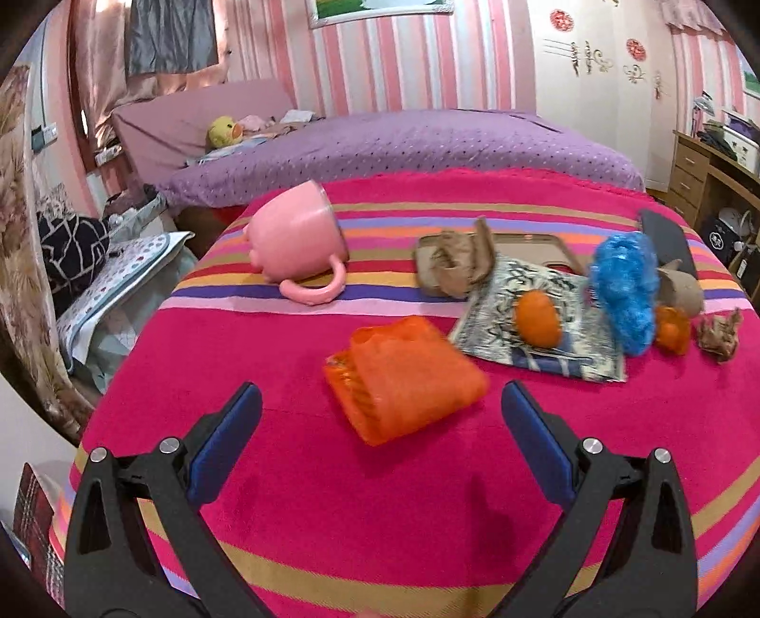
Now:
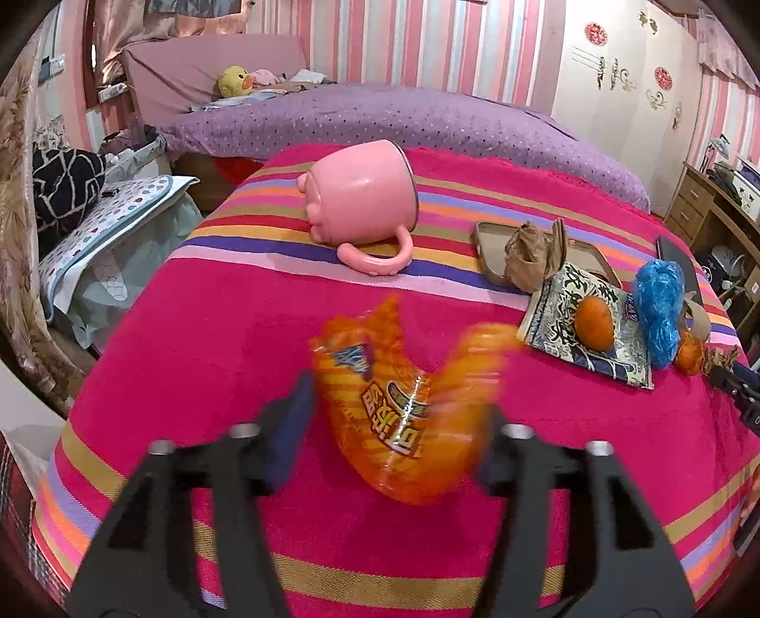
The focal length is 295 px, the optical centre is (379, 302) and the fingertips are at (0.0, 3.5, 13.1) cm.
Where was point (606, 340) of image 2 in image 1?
[551, 335]
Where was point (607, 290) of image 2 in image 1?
[561, 280]
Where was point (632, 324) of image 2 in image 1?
[596, 312]
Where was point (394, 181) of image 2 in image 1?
[314, 219]
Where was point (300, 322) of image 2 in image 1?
[248, 352]
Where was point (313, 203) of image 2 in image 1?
[252, 249]
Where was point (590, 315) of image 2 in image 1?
[528, 311]
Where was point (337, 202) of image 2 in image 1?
[269, 246]
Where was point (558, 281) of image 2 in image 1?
[496, 280]
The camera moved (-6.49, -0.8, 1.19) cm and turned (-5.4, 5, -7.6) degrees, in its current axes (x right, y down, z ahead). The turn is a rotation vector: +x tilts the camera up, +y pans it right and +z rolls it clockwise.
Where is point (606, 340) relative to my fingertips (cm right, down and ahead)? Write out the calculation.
Same point in image 1: (551, 335)
Lens distortion: too large to triangulate
Depth: about 15.3 cm
Right of the camera: about 15.2 cm
Down from the camera: about 2.5 cm
From the fingertips = (right, down, depth) - fingertips = (15.2, 2.5, 15.3) - (0.0, 3.5, 13.1) = (15.2, -1.0, 2.2) cm
Between the fingers? no
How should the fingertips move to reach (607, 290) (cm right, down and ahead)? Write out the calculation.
Same point in image 1: (561, 280)
Lens distortion: too large to triangulate
Depth: about 18.9 cm
Right of the camera: about 18.8 cm
Down from the camera: about -1.0 cm
From the fingertips = (right, down, depth) - fingertips = (18.8, -1.0, 18.9) - (0.0, 3.5, 13.1) = (18.8, -4.5, 5.8) cm
Between the fingers? no
